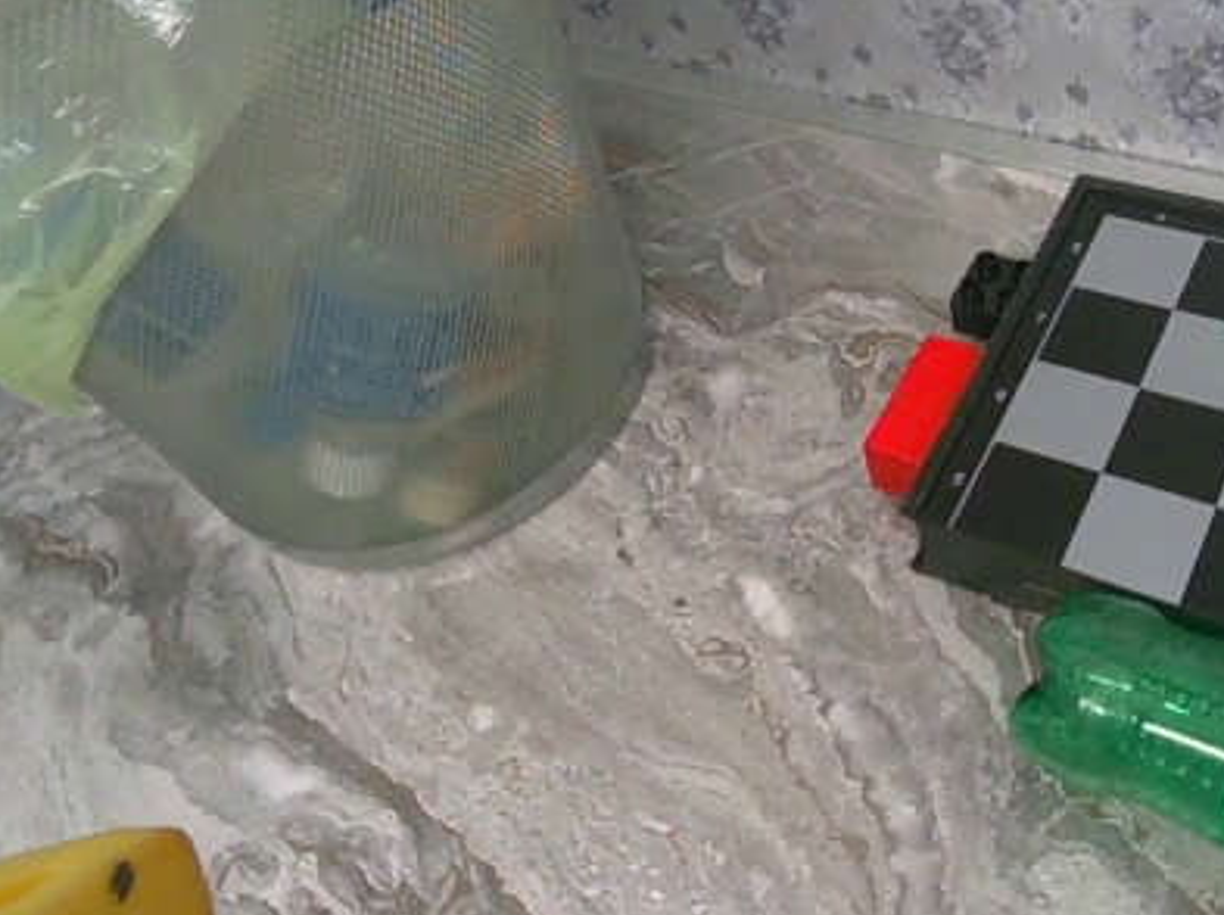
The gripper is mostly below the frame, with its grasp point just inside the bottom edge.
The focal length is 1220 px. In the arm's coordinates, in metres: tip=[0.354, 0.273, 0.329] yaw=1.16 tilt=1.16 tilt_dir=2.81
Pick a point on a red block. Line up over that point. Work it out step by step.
Red block: at (923, 418)
Spot straight below the gripper: below the image
Gap right in the image ≈ -0.001 m
Gap up in the image ≈ 0.266 m
Image right, in the arm's axes = (cos(yaw), sin(yaw)) = (cos(1.16), sin(1.16)) = (0.399, 0.917)
Image up, in the arm's axes = (-sin(yaw), cos(yaw)) = (-0.917, 0.399)
Move = gap right * image right + gap up * image up = -0.001 * (0.399, 0.917) + 0.266 * (-0.917, 0.399) = (-0.244, 0.105) m
Goal = tip + move = (0.354, 0.273) + (-0.244, 0.105) = (0.110, 0.378) m
Distance to move = sqrt((-0.244)^2 + 0.105^2) = 0.266 m
Lined up already (within 0.02 m)? 0.266 >= 0.02, so no
